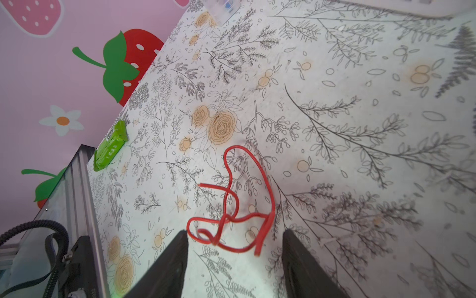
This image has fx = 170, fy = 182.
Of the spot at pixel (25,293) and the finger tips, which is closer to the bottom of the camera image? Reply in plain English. The spot at pixel (25,293) is closer to the bottom edge than the finger tips.
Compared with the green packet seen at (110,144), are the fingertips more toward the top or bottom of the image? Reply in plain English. The fingertips are closer to the bottom edge than the green packet seen at (110,144).
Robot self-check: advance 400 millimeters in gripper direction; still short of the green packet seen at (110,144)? No
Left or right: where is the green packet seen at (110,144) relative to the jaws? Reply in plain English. From what I can see, left.
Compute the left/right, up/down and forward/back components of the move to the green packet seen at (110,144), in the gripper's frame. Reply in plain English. It's 207 millimeters left, 38 millimeters down and 192 millimeters forward in the gripper's frame.
